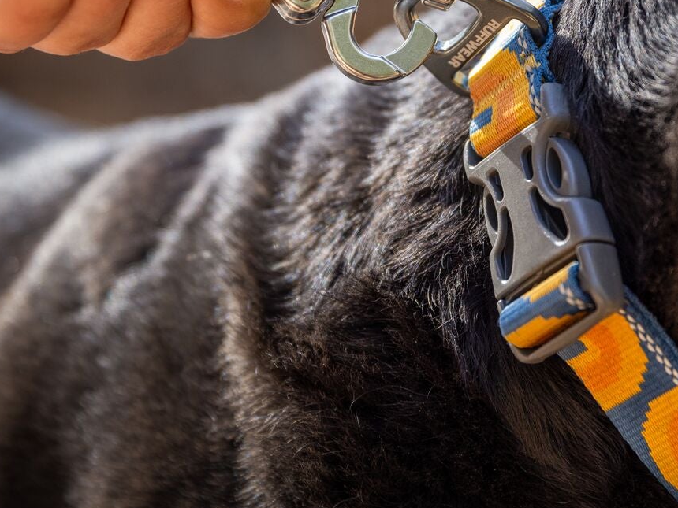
the gray plastic buckle at pixel (545, 220) real-world length (meters) ... 0.06
measured depth of the gray plastic buckle at pixel (545, 220) (meters) ... 0.42
the gray plastic buckle at pixel (545, 220) width across (meters) ... 0.03
range to the metal d-ring at pixel (474, 31) (meters) ... 0.46
